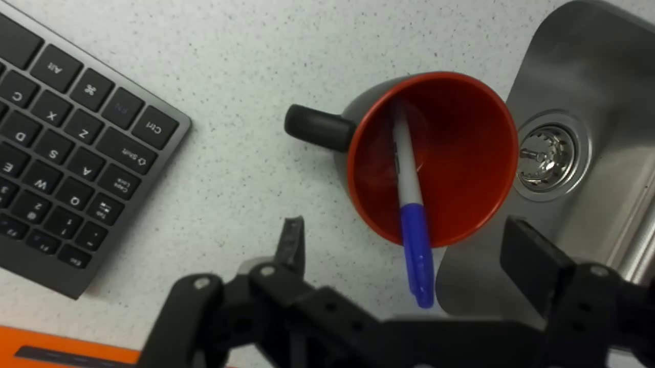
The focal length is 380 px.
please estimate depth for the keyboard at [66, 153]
8.6 in
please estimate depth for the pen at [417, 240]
7.1 in
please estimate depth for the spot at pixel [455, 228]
7.9 in
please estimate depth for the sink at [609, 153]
19.0 in
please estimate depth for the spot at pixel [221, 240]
10.4 in
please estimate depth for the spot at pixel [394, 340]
3.1 in
